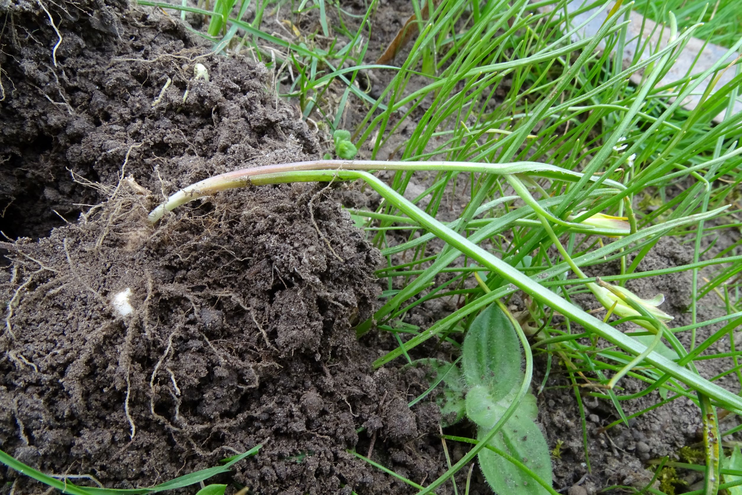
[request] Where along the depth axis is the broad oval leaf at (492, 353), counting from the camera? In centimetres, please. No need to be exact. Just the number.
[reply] 19
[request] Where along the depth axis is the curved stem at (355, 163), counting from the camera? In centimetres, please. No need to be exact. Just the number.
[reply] 16
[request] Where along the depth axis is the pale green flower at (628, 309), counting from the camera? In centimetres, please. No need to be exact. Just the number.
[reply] 15
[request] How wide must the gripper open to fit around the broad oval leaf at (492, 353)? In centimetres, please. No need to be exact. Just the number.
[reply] 2
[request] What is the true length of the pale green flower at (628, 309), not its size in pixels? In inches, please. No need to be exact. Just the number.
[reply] 1
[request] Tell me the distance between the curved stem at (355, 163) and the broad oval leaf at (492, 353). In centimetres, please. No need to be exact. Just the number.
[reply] 9
